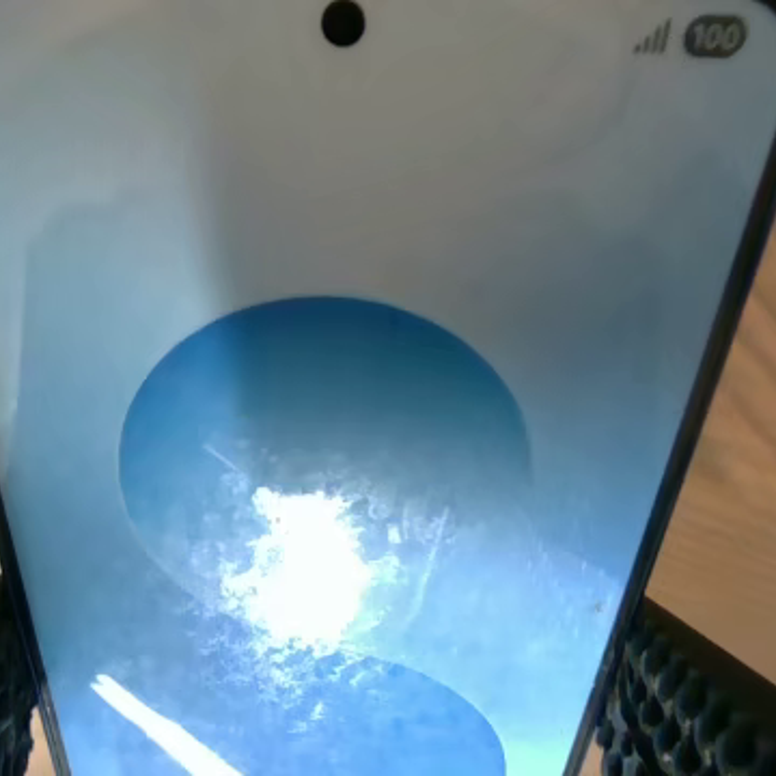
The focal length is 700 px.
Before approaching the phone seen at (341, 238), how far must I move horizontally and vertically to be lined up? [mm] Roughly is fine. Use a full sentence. Before approaching the phone seen at (341, 238), the arm must first move 3 millimetres right and 56 millimetres up.
